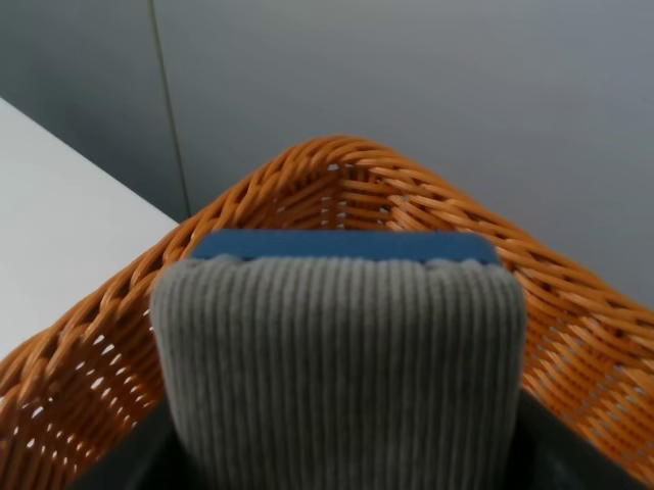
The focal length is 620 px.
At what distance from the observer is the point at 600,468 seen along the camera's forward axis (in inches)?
3.75

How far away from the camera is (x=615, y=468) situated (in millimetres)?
95

